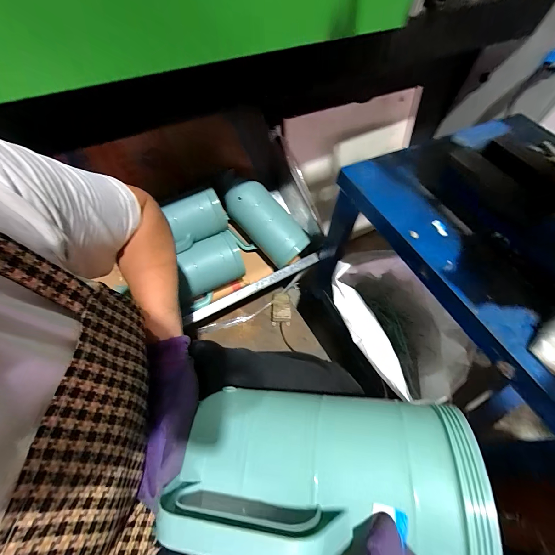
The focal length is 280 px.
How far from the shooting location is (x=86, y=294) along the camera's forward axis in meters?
0.25

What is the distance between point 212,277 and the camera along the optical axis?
0.86 metres

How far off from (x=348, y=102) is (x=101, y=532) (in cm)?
103.0

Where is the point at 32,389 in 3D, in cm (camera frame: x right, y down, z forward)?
(-17.6, 8.0, 20.2)

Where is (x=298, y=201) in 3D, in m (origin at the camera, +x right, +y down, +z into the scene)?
(0.079, -0.285, 1.060)

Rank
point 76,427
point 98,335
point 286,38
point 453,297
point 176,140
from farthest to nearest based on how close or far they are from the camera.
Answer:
point 176,140
point 286,38
point 453,297
point 98,335
point 76,427

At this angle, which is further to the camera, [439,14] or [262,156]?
[262,156]

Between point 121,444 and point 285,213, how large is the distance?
0.80 metres

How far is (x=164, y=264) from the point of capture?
1.321ft

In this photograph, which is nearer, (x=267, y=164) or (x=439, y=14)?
(x=439, y=14)

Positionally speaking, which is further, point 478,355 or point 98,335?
point 478,355

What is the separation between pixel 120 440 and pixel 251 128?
3.296 ft

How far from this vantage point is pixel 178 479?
0.914 feet

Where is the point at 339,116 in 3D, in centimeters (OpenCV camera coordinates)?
(18.8, -48.9, 85.5)

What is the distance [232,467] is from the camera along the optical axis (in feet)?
0.88

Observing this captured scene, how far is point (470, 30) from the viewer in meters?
0.67

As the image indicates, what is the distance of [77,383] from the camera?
22.6 centimetres

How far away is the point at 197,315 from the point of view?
783 millimetres

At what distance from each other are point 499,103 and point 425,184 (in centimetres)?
81.8

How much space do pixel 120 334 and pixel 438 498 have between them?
0.32 metres

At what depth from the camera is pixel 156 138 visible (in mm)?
878

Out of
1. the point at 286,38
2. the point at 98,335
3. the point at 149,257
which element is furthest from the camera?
the point at 286,38

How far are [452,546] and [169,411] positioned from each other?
27.5cm
